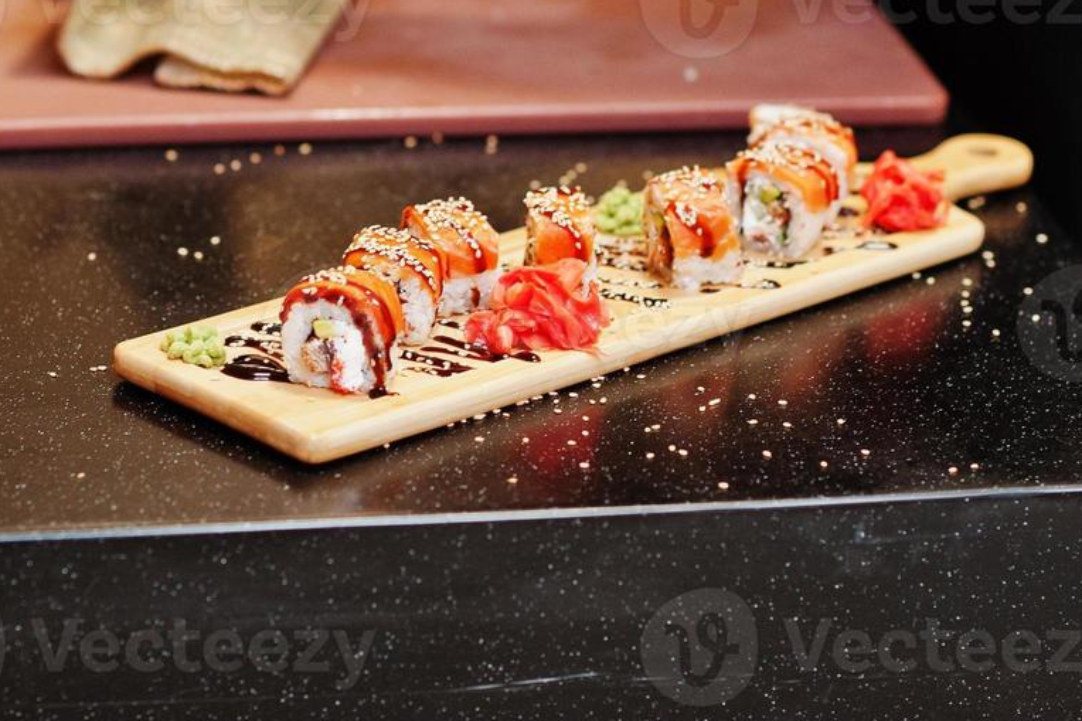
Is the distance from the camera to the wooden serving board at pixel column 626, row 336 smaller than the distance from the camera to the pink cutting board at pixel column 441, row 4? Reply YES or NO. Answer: YES.
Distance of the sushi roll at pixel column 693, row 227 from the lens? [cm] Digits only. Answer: 147.3
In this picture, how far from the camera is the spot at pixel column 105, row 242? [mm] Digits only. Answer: 1549
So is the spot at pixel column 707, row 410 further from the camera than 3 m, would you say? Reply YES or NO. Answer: NO.
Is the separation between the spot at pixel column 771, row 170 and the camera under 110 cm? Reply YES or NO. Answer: NO.
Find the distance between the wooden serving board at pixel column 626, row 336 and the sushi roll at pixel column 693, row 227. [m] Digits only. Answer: 0.061
